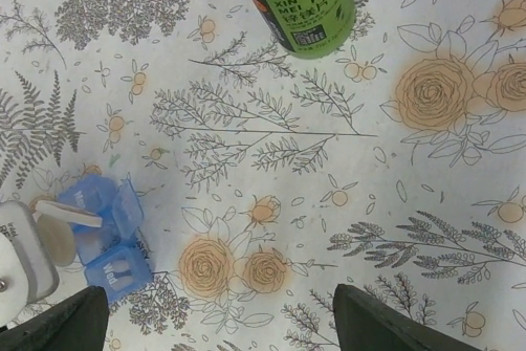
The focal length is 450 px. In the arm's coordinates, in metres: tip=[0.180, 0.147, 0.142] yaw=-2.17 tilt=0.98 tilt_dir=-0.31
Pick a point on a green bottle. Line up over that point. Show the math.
Green bottle: pixel (308, 11)
Where the gripper would land: (312, 280)
Offset right in the picture ≈ 0.014 m
Offset up in the picture ≈ 0.138 m
Picture right, in the arm's axes = (cos(yaw), sin(yaw)) = (cos(-2.17), sin(-2.17)) = (-0.564, -0.826)
Picture up, in the arm's axes = (-sin(yaw), cos(yaw)) = (0.826, -0.564)
Move = offset right × picture right + offset up × picture up = 0.014 × (-0.564, -0.826) + 0.138 × (0.826, -0.564) = (0.106, -0.089) m
Goal = tip + move = (0.180, 0.147) + (0.106, -0.089) = (0.286, 0.058) m
Length of the move = √(0.106² + (-0.089)²) = 0.138 m
Lined up before moving (within 0.02 m)? 0.138 ≥ 0.02, so no
